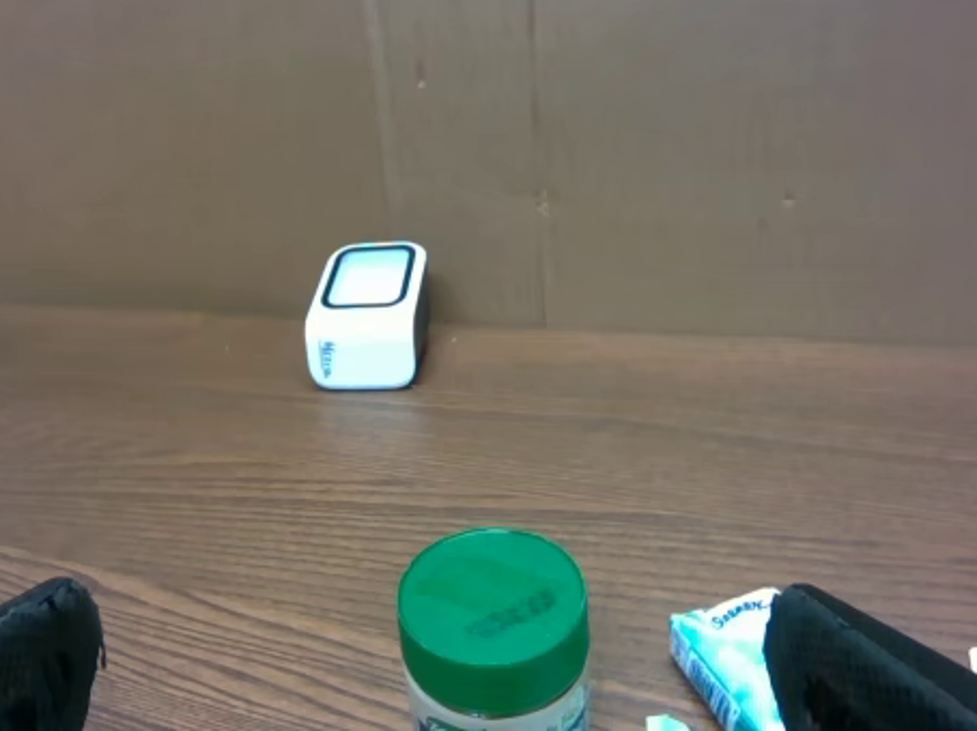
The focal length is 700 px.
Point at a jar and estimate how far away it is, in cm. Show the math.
Pixel: (493, 588)
Edge pixels: (401, 639), (588, 639)
Size in pixels = 588 − 401 = 187 px
Actual size ≈ 6.1 cm
Distance = focal length × actual size ÷ size in pixels = 700 × 6.1 ÷ 187 = 22.8 cm
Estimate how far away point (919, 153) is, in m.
0.48
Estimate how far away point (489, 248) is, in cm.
63.9
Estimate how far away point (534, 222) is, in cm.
61.3
